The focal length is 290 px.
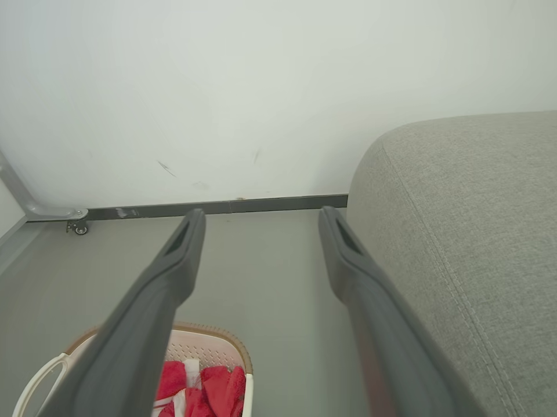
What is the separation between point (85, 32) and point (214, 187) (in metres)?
0.459

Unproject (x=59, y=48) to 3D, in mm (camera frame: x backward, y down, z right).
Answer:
(-572, -355, -480)

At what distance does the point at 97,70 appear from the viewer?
1.978ft

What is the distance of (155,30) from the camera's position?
1.816 feet

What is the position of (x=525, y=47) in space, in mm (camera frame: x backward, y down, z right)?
(-553, -295, 452)

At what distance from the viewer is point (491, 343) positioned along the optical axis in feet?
0.652

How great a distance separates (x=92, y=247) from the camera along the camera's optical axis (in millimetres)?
789

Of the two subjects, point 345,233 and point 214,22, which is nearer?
point 345,233

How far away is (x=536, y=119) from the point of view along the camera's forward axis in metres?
0.370

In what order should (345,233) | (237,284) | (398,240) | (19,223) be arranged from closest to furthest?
1. (345,233)
2. (398,240)
3. (237,284)
4. (19,223)

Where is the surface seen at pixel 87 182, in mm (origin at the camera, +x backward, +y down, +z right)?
(-797, -79, -565)

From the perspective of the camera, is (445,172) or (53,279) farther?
(53,279)

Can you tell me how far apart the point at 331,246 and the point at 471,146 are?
1.066ft

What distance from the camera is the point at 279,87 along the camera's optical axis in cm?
62.3

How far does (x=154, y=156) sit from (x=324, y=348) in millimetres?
608

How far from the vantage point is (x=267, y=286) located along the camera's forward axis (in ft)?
2.122

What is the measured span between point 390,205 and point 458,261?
0.112 m

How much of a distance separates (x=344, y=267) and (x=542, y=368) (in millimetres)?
180

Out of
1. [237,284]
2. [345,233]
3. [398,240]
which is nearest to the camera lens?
[345,233]

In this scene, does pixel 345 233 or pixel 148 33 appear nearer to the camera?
pixel 345 233

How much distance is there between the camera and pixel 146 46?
57.2 cm

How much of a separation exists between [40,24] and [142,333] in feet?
2.613

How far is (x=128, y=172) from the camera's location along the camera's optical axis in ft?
2.545
